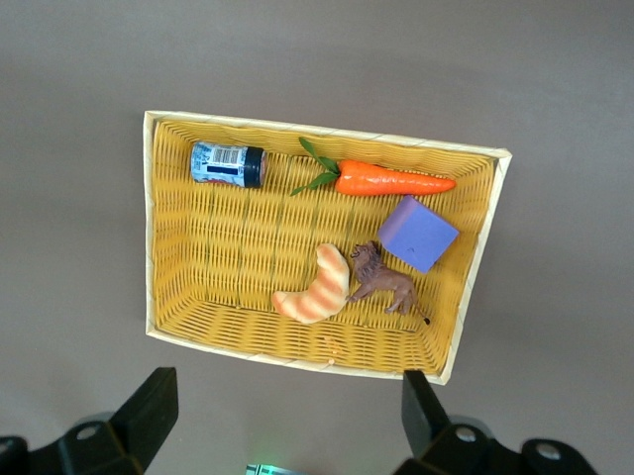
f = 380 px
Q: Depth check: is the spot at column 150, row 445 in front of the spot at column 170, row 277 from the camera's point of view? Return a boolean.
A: True
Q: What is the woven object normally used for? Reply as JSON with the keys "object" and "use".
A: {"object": "basket", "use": "holding and carrying things"}
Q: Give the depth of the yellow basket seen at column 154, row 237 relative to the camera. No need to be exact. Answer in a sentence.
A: The yellow basket seen at column 154, row 237 is at a depth of 0.45 m.
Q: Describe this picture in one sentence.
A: A yellow woven basket on a plain grey surface holds a toy carrot, a small container with a dark lid, a purple block, a croissant-shaped item and a brown toy lion, with dark gripper fingers at the bottom edge.
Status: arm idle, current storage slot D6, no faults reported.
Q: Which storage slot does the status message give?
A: Slot D6
